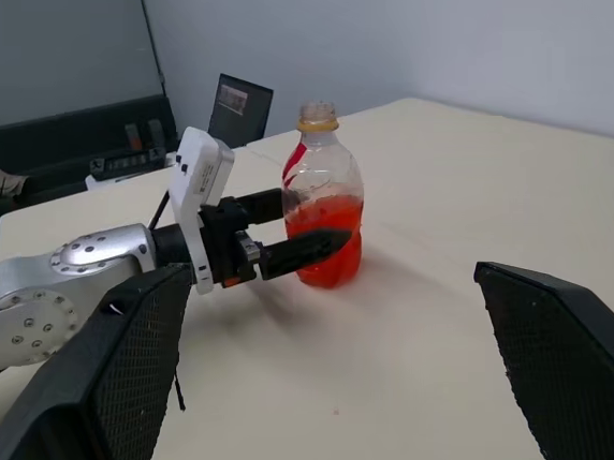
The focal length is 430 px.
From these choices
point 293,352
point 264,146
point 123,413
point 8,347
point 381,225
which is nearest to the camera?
point 123,413

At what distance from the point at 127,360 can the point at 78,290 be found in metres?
0.211

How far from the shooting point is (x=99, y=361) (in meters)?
0.060

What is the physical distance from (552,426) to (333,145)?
0.266m

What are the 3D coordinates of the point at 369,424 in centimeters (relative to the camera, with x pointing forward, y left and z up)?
(26.2, -3.9, -12.1)

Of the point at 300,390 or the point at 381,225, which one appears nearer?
the point at 300,390

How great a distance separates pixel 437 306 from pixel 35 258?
0.951ft

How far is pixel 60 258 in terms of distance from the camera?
0.848 feet

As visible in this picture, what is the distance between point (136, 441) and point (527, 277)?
7.9 cm

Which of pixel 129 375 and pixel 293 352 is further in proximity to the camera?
pixel 293 352

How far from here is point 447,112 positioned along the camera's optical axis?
0.754 metres

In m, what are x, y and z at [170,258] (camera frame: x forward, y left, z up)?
(0.284, 0.093, -0.020)

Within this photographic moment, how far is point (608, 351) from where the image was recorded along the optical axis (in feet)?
0.209

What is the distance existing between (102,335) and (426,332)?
28.7 cm

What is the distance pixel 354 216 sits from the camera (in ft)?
1.098

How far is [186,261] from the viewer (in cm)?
28.7

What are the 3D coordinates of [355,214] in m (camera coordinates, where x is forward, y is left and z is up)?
(0.336, -0.038, 0.012)

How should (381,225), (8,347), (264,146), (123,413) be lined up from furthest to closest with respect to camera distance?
(264,146)
(381,225)
(8,347)
(123,413)

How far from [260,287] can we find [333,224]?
4.14 inches

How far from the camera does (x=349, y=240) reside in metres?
0.345

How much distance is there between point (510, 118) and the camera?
2.275ft

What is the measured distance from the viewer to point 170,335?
0.280ft

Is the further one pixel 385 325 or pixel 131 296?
pixel 385 325
